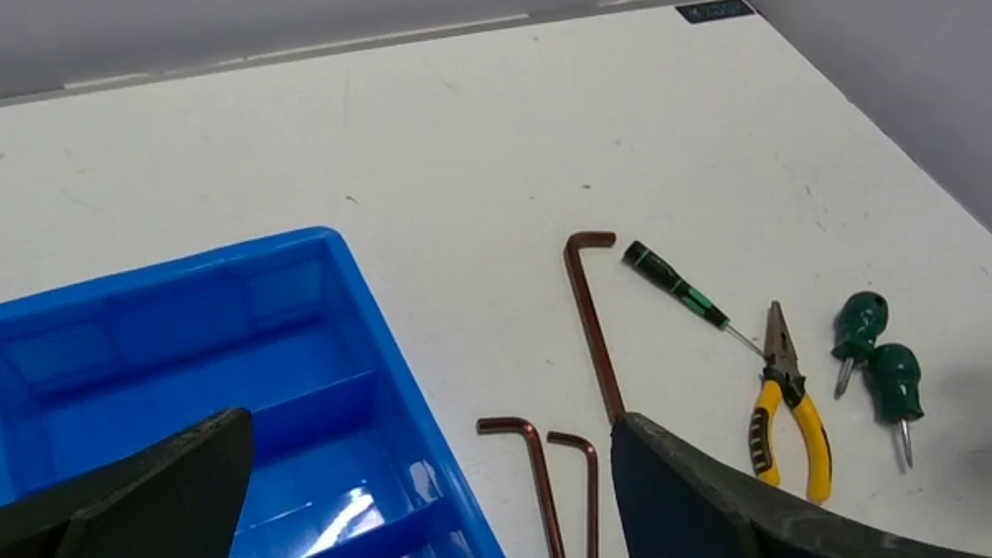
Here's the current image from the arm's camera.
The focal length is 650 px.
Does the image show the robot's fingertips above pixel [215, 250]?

No.

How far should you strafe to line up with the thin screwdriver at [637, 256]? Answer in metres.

That's 0.152 metres to the right.

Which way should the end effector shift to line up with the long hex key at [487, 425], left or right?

My answer: right.

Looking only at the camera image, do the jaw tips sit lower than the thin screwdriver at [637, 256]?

Yes.

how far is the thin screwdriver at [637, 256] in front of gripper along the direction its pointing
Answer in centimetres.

Approx. 30.6 centimetres.

